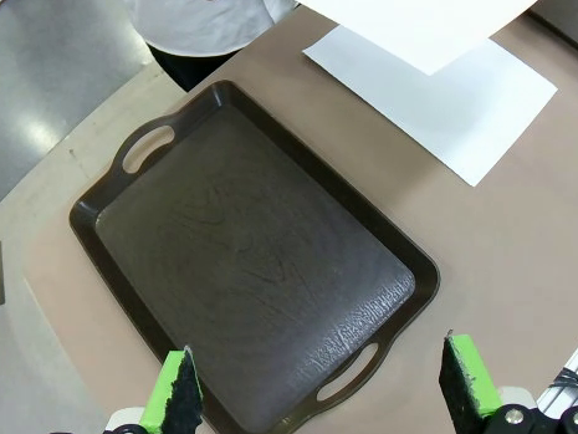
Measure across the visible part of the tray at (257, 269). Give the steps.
Actual size ≈ 29.1 cm
Opposite edges: (154, 353), (334, 172)
Size in pixels = sqrt((334 - 154)^2 + (353 - 172)^2) = 255 px
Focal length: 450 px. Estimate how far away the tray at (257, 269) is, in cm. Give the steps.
Distance from the camera = focal length * actual size / size in pixels = 450 * 29.1 / 255 = 51.4 cm
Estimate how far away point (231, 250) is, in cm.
52.1
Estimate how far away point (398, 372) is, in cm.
45.0
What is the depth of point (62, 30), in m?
2.04
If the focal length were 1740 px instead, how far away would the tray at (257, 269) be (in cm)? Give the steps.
Distance from the camera = focal length * actual size / size in pixels = 1740 * 29.1 / 255 = 198.6 cm
